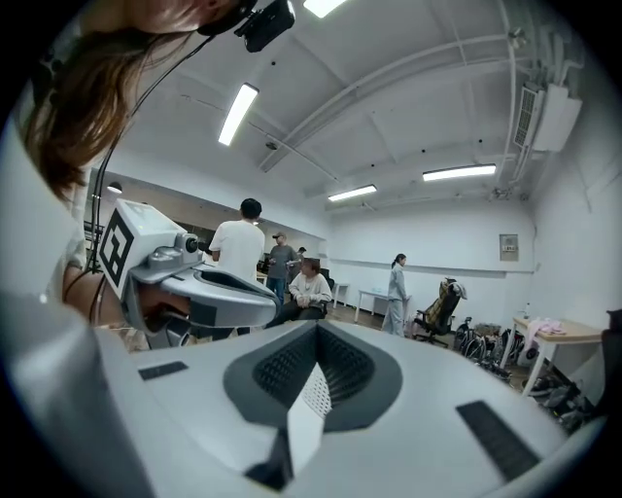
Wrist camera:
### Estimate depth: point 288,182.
166.6 in

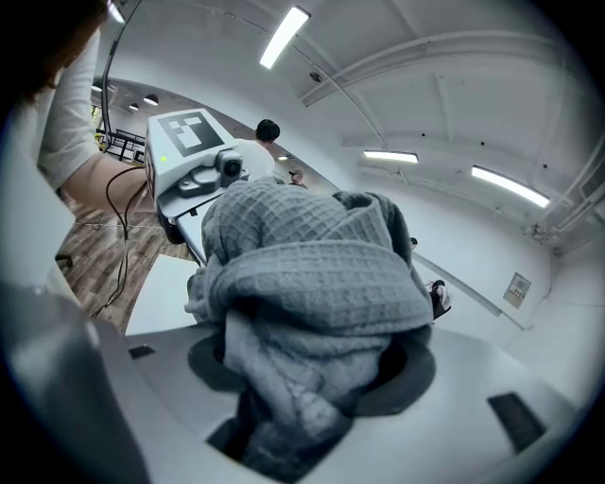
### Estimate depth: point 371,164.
152.0 in

